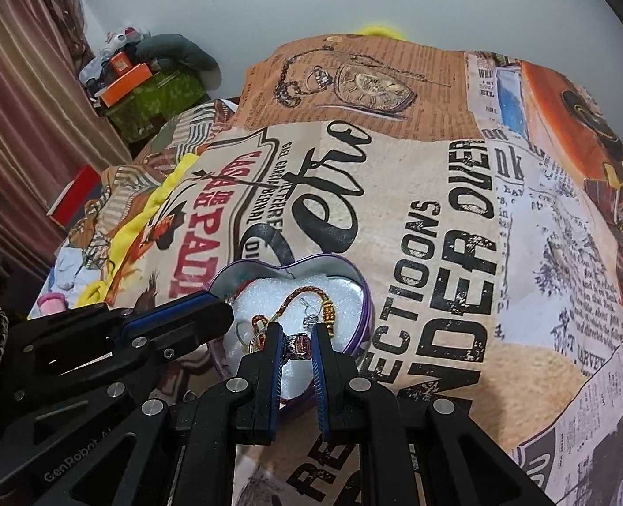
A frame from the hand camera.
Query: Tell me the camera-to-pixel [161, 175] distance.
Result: Roughly 747 millimetres.
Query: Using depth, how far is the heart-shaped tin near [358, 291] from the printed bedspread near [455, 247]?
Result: Roughly 80 millimetres in a straight line.
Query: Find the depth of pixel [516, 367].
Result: Maybe 102 millimetres.
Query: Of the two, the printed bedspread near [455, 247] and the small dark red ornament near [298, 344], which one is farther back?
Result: The printed bedspread is further away.
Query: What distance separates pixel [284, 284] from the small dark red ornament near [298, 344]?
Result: I get 52 millimetres.
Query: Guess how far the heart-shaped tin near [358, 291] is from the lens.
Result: That's 145 millimetres.
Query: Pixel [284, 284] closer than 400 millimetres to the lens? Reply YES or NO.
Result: YES.
